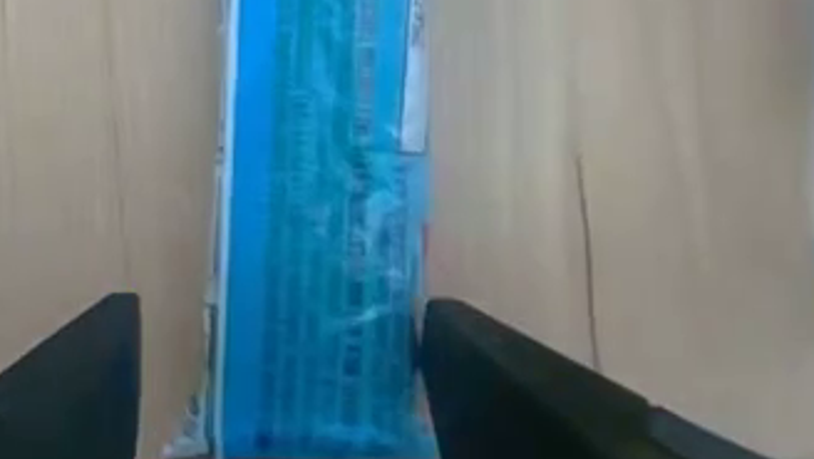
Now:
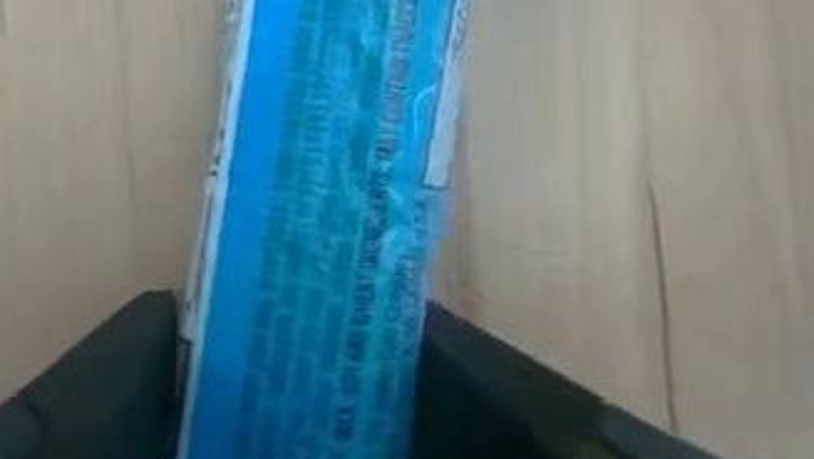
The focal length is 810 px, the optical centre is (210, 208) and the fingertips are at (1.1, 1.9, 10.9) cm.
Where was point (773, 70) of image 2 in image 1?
[686, 56]
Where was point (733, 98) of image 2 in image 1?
[652, 76]
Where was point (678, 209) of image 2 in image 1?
[601, 177]
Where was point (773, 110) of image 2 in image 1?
[686, 90]
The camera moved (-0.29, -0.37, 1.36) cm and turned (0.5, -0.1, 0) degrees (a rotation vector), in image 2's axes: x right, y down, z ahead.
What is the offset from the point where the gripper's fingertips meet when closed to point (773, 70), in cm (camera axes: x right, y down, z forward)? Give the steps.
Same point in image 1: (686, 56)
Lens distortion: small
Without the rotation = (686, 56) rotated by (-0.5, 0.1, 0) degrees = (687, 63)
Disparity in x = 687 - 773 = -86 px
Pixels from centre = 687 - 210 = 477 px
Depth = (focal length × move right - pixels from centre × move ahead) / disparity = (810 × (-0.29) - 477 × 1.36) / (-86) = (-234.9 - 648.72) / (-86) = -883.62 / (-86) = 10.3 cm
Right of the camera = (x - centre x) × depth / focal length = (773 - 210) × 10.3 / 810 = 7.2 cm
Down from the camera = (y - centre y) × depth / focal length = (70 - 208) × 10.3 / 810 = -1.8 cm
Offset = (right, down, depth) - fingertips = (7.2, -1.8, 10.3) - (1.1, 1.9, 10.9) = (6.1, -3.7, -0.6) cm
Between the fingers? no
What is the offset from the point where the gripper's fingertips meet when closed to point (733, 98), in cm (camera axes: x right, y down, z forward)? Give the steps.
Same point in image 1: (652, 76)
Lens distortion: small
Without the rotation = (652, 76) rotated by (-0.5, 0.1, 0) degrees = (653, 83)
Disparity in x = 653 - 733 = -80 px
Pixels from centre = 653 - 210 = 443 px
Depth = (focal length × move right - pixels from centre × move ahead) / disparity = (810 × (-0.29) - 443 × 1.36) / (-80) = (-234.9 - 602.48) / (-80) = -837.38 / (-80) = 10.5 cm
Right of the camera = (x - centre x) × depth / focal length = (733 - 210) × 10.5 / 810 = 6.8 cm
Down from the camera = (y - centre y) × depth / focal length = (98 - 208) × 10.5 / 810 = -1.4 cm
Offset = (right, down, depth) - fingertips = (6.8, -1.4, 10.5) - (1.1, 1.9, 10.9) = (5.7, -3.3, -0.4) cm
Between the fingers? no
